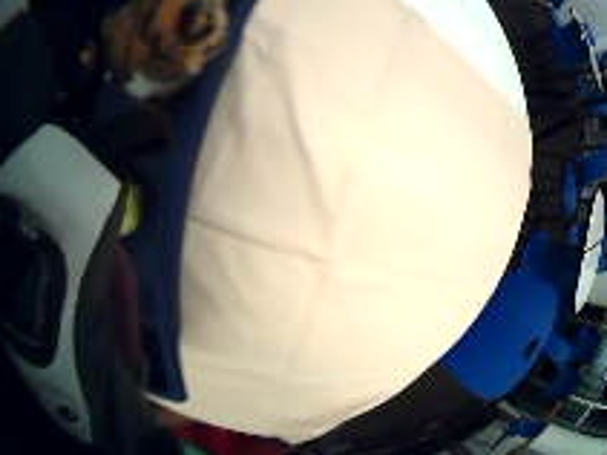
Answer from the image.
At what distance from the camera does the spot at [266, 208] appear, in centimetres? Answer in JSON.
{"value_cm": 24.0}
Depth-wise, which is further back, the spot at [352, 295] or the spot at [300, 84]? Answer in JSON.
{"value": "spot at [352, 295]"}
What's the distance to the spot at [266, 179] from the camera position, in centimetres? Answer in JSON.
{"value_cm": 23.3}
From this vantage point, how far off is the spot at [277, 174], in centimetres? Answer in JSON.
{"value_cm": 23.4}
